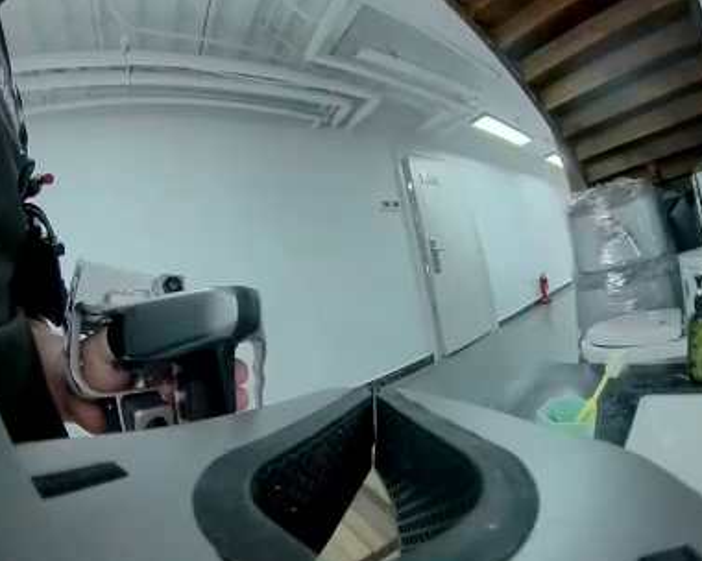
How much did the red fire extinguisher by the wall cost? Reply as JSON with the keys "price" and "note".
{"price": null, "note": "The photo doesn't show what it cost, so I can't tell."}
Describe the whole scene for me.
This is a wide-angle indoor view of a room with pale walls, a closed door and exposed pipes along the ceiling. On the left, a hand grips a handheld device, and on the right a dark surface holds a few items in front of things wrapped in clear plastic. Part of the ceiling at the upper right has wooden beams or slats.
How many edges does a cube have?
Twelve edges
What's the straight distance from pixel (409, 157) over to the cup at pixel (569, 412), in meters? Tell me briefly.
I get 2.72 meters.
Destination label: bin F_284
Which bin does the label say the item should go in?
The label says it should go in bin F_284.
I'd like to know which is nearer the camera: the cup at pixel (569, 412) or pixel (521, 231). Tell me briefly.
The cup at pixel (569, 412), by the look of it.
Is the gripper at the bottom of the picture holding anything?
No, there doesn't appear to be anything held between its jaws.
